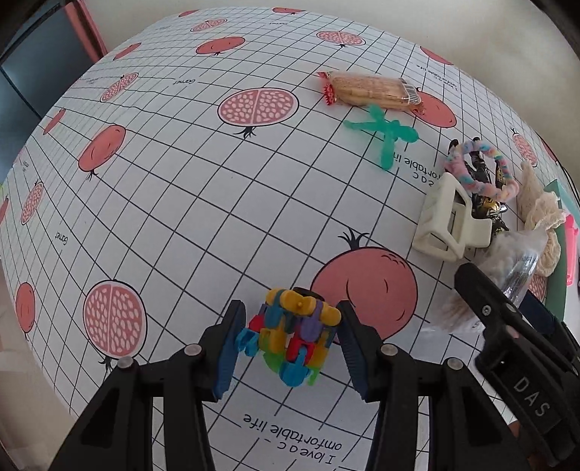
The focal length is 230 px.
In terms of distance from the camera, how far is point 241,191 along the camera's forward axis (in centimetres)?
14.5

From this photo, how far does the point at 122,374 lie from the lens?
0.055 meters

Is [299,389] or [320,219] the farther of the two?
[320,219]

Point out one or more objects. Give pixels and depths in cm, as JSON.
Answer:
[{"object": "pomegranate-print tablecloth", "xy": [199, 183], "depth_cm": 14.8}]

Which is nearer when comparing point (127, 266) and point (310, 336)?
point (310, 336)

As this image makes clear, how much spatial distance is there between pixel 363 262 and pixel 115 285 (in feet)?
0.546

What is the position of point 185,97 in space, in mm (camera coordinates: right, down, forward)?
(-102, -137, 181)

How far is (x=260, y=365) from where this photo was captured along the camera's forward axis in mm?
112

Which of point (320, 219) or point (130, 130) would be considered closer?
point (320, 219)

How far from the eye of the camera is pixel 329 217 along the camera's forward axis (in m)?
0.139

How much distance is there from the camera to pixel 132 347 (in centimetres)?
11.2

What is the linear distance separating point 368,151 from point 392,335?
127 millimetres

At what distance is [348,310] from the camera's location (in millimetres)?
101

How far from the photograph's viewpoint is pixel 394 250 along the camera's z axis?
0.433 ft

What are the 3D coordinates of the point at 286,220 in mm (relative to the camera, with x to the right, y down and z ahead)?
(-2, -9, 139)

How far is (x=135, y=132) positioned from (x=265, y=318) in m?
0.206

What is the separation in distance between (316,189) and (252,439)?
0.163 metres

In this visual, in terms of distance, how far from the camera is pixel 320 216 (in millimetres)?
139
